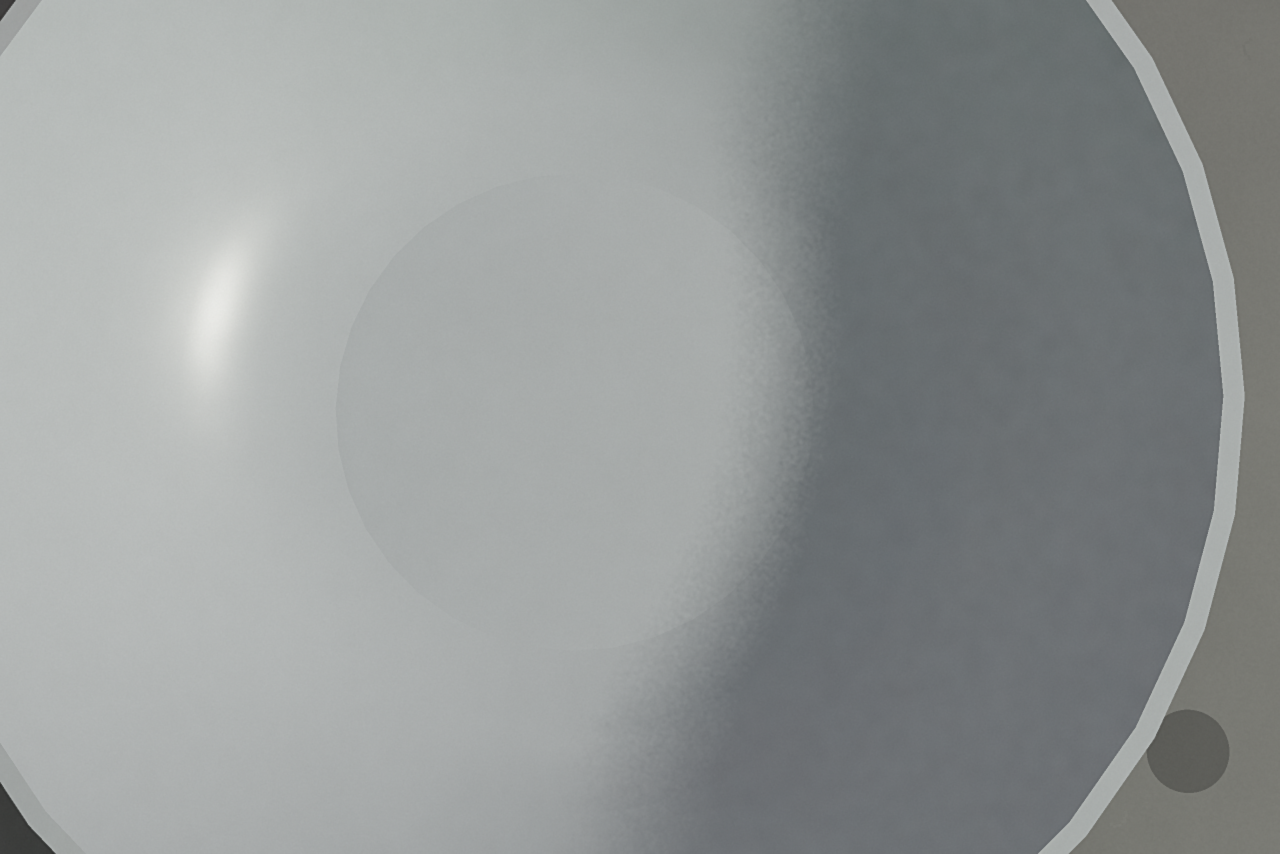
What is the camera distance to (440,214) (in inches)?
13.05

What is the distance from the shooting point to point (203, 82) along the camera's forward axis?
31.1 centimetres

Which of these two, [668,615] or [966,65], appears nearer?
[966,65]

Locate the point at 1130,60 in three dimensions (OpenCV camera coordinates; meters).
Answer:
(0.070, -0.052, 0.282)

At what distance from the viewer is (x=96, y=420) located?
31.1 centimetres

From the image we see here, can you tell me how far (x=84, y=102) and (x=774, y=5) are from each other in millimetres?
109

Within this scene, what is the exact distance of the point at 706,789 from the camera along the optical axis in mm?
316

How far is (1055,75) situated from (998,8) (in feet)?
0.043

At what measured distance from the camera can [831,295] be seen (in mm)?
330

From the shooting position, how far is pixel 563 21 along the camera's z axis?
0.324 m

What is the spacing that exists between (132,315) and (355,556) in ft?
0.175

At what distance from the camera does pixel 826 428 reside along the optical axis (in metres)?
0.329

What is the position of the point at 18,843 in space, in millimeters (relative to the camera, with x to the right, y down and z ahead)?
(-104, 69, 330)

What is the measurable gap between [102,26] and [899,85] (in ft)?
0.404

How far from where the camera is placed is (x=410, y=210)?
33.1cm

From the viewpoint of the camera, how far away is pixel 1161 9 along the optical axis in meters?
0.337

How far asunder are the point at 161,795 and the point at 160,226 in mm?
89

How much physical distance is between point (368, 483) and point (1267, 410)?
0.497 feet

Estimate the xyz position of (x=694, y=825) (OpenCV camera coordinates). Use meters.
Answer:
(0.009, 0.063, 0.312)
